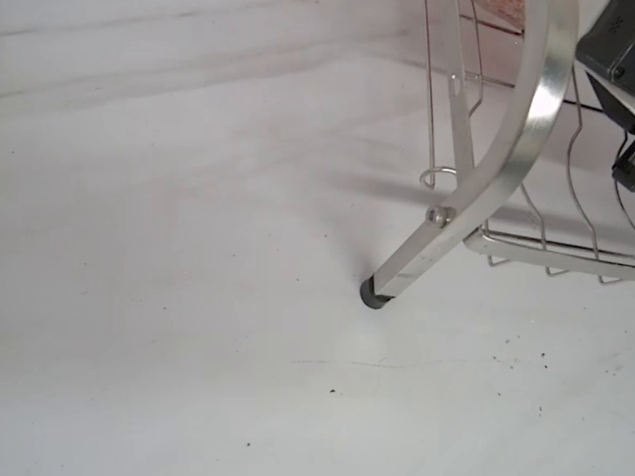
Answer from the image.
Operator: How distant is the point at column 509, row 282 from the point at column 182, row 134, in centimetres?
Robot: ~20.3cm
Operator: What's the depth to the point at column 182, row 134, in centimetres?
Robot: ~29.0cm
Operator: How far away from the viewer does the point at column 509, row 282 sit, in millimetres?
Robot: ~330mm
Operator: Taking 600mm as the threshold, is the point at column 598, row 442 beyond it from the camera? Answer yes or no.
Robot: no
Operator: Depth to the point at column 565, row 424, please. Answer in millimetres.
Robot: ~307mm
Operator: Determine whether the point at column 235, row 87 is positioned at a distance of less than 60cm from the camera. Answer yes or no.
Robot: yes
